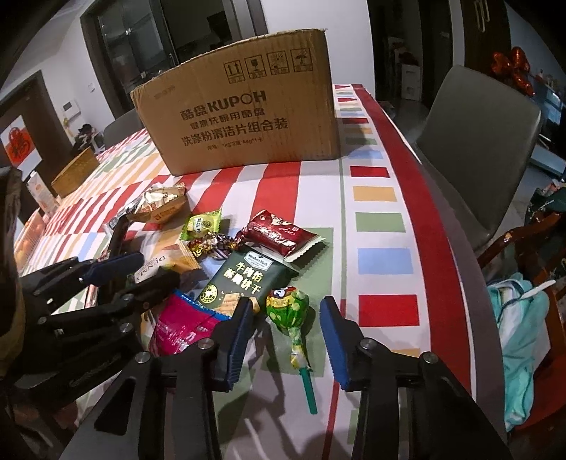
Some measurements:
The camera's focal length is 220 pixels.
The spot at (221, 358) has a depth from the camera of 72 mm.
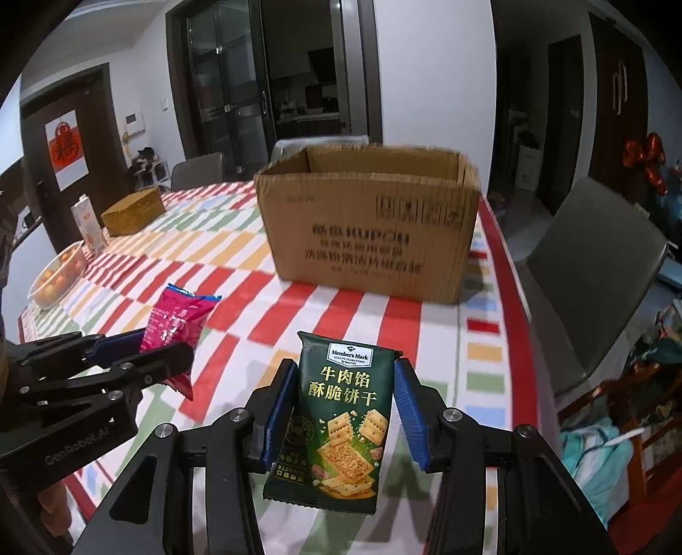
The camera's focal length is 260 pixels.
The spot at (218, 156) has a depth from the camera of 821 mm.
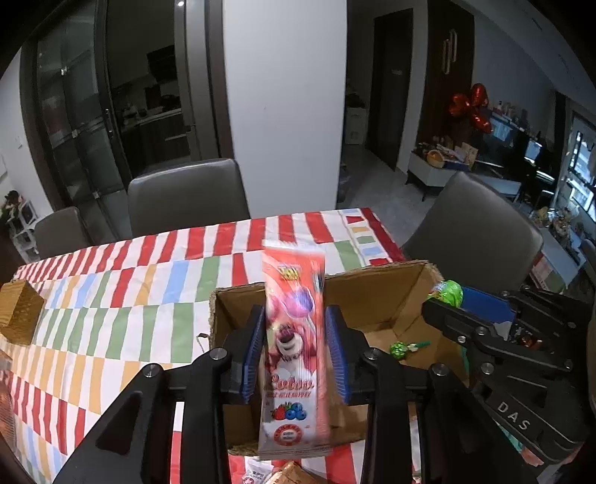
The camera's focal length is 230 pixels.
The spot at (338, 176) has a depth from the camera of 1319 mm.
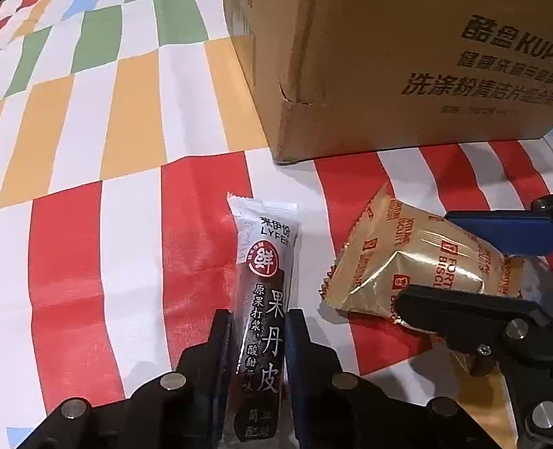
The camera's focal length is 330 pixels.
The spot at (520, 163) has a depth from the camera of 183 mm.
